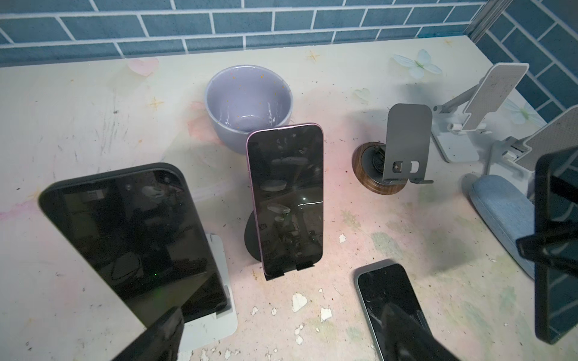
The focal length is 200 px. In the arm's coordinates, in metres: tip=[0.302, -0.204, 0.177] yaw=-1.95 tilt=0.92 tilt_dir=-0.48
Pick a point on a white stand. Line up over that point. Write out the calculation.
White stand: at (215, 326)
Going straight down, the gripper lands at: (261, 306)
Error right in the picture ≈ -0.051 m
Error up in the picture ≈ -0.018 m
Picture right, in the arm's axes = (cos(yaw), sin(yaw)) = (cos(-1.95), sin(-1.95)) = (-0.370, -0.929)
Picture up, in the arm's axes = (-sin(yaw), cos(yaw)) = (0.929, -0.370)
Move = error right × picture right + error up × picture up = -0.051 × (-0.370, -0.929) + (-0.018) × (0.929, -0.370) = (0.002, 0.054) m
Goal = tip + move = (0.302, -0.204) + (0.002, 0.054) = (0.304, -0.150) m
Length of the move = √(0.002² + 0.054²) = 0.054 m
Lined up to begin with (within 0.02 m)? 0.054 ≥ 0.02, so no
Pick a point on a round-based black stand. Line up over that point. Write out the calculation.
Round-based black stand: at (251, 241)
Going straight down, the gripper lands at: (261, 306)
Error right in the picture ≈ -0.015 m
Error up in the picture ≈ 0.073 m
Picture right, in the arm's axes = (cos(yaw), sin(yaw)) = (cos(-1.95), sin(-1.95)) = (-0.370, -0.929)
Picture up, in the arm's axes = (-sin(yaw), cos(yaw)) = (0.929, -0.370)
Move = error right × picture right + error up × picture up = -0.015 × (-0.370, -0.929) + 0.073 × (0.929, -0.370) = (0.073, -0.013) m
Goal = tip + move = (0.302, -0.204) + (0.073, -0.013) = (0.375, -0.217) m
Length of the move = √(0.073² + (-0.013)²) = 0.074 m
Lined up to begin with (within 0.02 m)? 0.074 ≥ 0.02, so no
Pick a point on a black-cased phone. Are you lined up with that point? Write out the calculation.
Black-cased phone: at (284, 149)
Going straight down, the gripper lands at: (261, 306)
Error right in the picture ≈ 0.010 m
Error up in the picture ≈ 0.116 m
Picture right, in the arm's axes = (cos(yaw), sin(yaw)) = (cos(-1.95), sin(-1.95)) = (-0.370, -0.929)
Picture up, in the arm's axes = (-sin(yaw), cos(yaw)) = (0.929, -0.370)
Move = error right × picture right + error up × picture up = 0.010 × (-0.370, -0.929) + 0.116 × (0.929, -0.370) = (0.104, -0.052) m
Goal = tip + move = (0.302, -0.204) + (0.104, -0.052) = (0.406, -0.256) m
Length of the move = √(0.104² + (-0.052)²) = 0.116 m
Lined up (within 0.02 m)? 0.116 ≥ 0.02, so no
